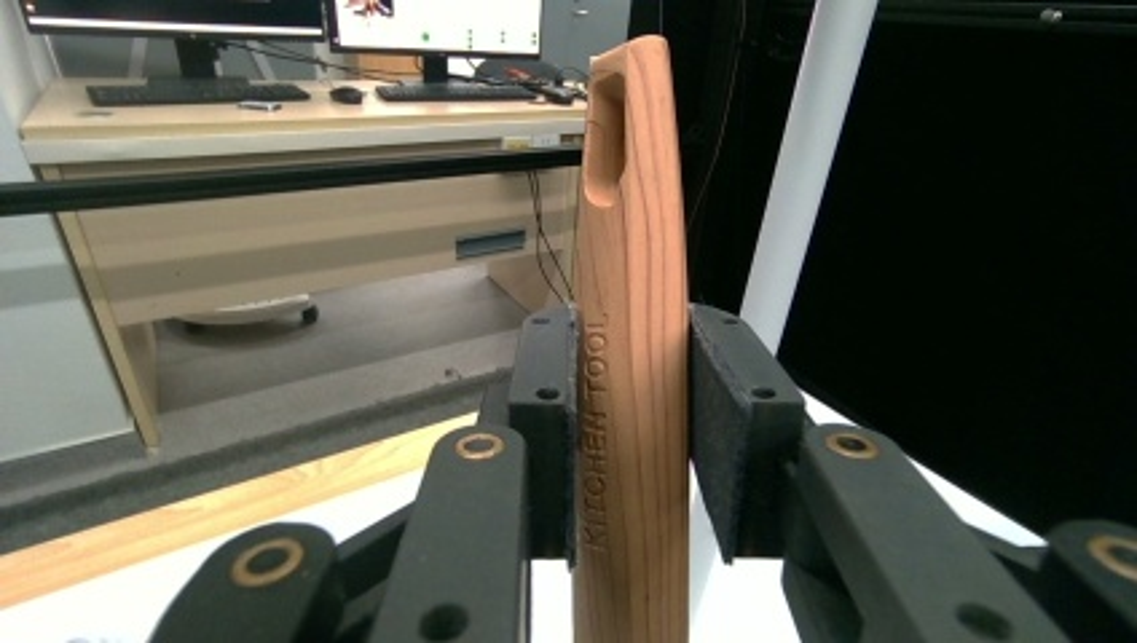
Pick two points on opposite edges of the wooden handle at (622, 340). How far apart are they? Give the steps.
True span ≈ 1.7 cm
Opposite edges: (580, 340), (685, 340)
Span in the image = 685 − 580 = 105 px
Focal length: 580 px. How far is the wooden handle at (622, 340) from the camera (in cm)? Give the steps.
Distance from the camera = focal length × true span / span in the image = 580 × 1.7 / 105 = 9.4 cm
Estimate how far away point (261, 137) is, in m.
1.155
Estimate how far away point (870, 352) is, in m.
1.293
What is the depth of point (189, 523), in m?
0.460
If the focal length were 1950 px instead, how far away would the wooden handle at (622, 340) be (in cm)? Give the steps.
Distance from the camera = focal length × true span / span in the image = 1950 × 1.7 / 105 = 31.6 cm
